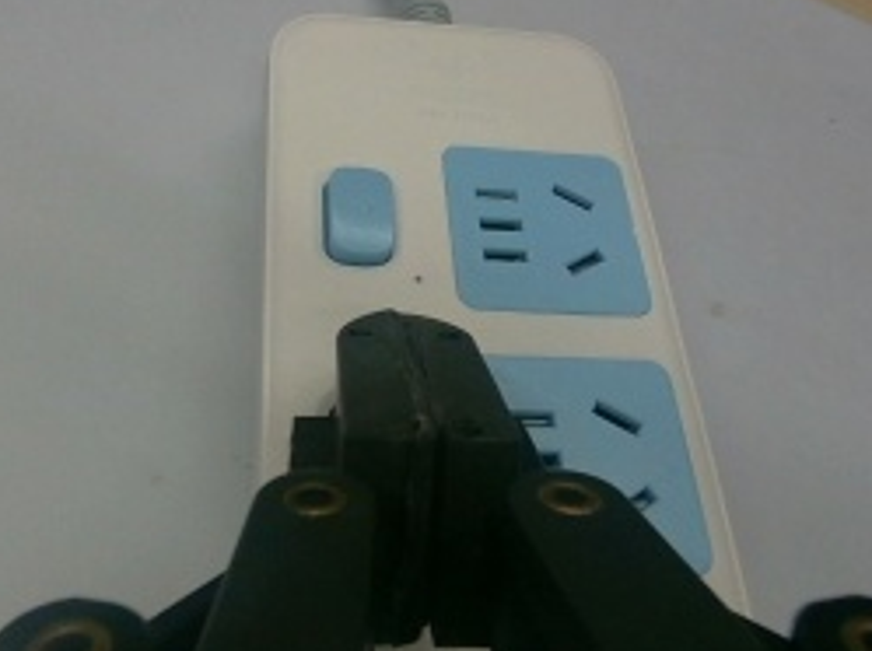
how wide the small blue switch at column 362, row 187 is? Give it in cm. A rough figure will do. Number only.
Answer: 1
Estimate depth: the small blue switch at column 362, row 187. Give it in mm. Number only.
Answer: 130
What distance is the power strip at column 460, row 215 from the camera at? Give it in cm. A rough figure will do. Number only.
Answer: 13
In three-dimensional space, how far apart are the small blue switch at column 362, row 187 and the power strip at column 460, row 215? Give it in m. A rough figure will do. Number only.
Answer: 0.02
